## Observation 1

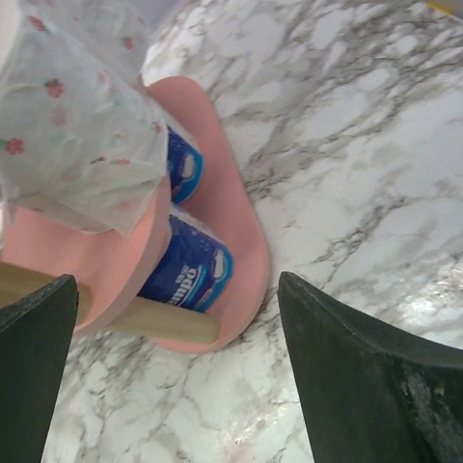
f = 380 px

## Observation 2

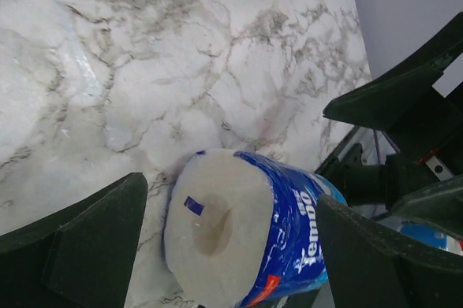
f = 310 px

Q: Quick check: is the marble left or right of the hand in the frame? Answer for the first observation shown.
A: right
